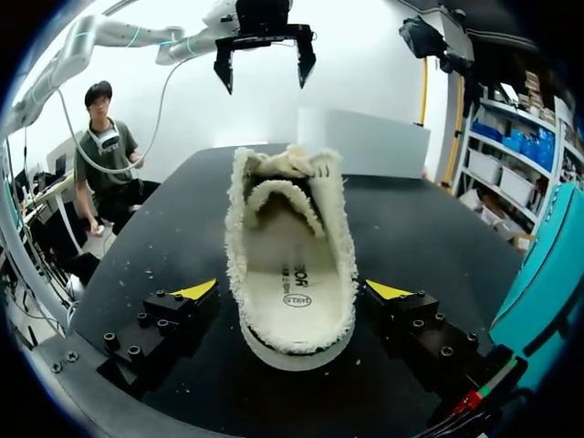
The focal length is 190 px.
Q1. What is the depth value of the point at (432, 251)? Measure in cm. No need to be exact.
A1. It's roughly 19 cm from the lens.

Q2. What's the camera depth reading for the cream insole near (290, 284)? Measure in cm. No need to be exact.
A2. 12 cm.

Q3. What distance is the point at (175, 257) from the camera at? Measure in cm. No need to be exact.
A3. Close to 17 cm.

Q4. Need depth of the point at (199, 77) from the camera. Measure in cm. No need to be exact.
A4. Approximately 104 cm.

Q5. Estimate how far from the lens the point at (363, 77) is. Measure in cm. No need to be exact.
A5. Close to 125 cm.

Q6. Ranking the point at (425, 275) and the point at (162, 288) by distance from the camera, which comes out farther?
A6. The point at (425, 275) is further away.

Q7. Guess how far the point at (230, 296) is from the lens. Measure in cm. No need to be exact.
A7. It's roughly 14 cm from the lens.

